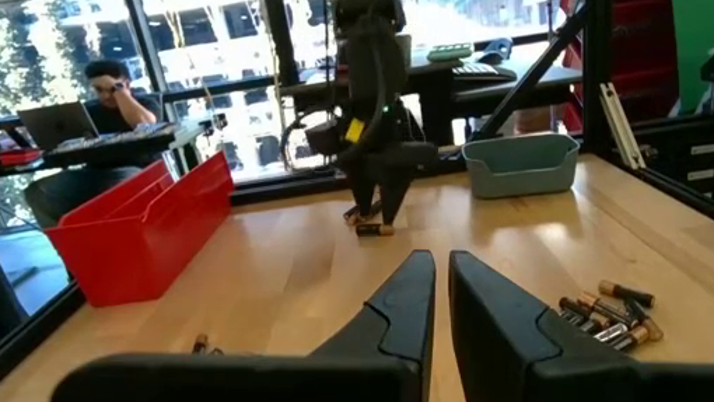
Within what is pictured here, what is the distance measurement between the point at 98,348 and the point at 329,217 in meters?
0.322

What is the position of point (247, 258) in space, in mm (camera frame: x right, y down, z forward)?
(-138, 73, 587)

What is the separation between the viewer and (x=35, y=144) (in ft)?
8.405

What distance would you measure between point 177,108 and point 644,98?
296.9 cm

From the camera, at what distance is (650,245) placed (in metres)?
0.443

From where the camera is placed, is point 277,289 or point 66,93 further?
point 66,93

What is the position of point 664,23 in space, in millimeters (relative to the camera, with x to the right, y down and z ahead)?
(1474, -854, 2055)

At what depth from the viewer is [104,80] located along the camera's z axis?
276.6 centimetres

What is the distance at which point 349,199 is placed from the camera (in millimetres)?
726

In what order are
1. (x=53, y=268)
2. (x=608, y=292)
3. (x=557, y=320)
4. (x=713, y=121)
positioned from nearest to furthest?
1. (x=557, y=320)
2. (x=608, y=292)
3. (x=713, y=121)
4. (x=53, y=268)

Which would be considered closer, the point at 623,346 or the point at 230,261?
the point at 623,346

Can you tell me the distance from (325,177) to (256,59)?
2.713m

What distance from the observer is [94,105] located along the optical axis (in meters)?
2.759

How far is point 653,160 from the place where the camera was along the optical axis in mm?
721

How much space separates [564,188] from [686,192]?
144 mm

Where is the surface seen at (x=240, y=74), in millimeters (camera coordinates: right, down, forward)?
(-831, -902, 3286)

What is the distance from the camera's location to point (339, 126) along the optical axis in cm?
48.4

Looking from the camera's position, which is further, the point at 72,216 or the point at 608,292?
the point at 72,216

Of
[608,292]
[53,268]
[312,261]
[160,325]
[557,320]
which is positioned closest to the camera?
[557,320]

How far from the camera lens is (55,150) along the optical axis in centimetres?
234.6

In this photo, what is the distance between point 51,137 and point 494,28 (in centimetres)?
278.8

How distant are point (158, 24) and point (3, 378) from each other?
3.233 meters

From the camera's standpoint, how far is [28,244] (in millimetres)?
3488
